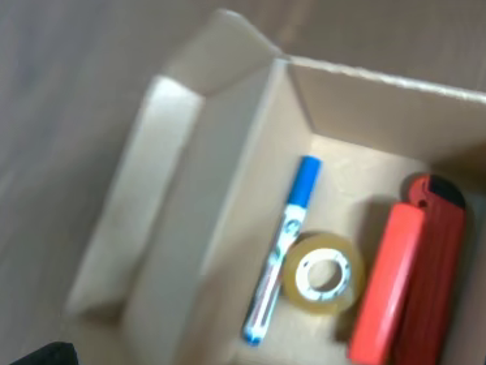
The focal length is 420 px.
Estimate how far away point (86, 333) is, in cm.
33.8
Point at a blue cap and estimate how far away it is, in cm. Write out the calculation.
Pixel: (310, 163)
Endpoints: (296, 204), (313, 157)
Size in the image = √((313 − 296)² + (204 − 157)²) = 50 px
Physical size ≈ 3.7 cm
Depth = focal length × physical size ÷ size in the image = 420 × 3.7 ÷ 50 = 31.1 cm
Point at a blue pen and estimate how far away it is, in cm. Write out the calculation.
Pixel: (258, 320)
Endpoints: (250, 344), (312, 156)
Size in the image = √((312 − 250)² + (344 − 156)²) = 198 px
Physical size ≈ 14.2 cm
Depth = focal length × physical size ÷ size in the image = 420 × 14.2 ÷ 198 = 30.1 cm
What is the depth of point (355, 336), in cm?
27.4
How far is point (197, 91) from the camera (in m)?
0.338
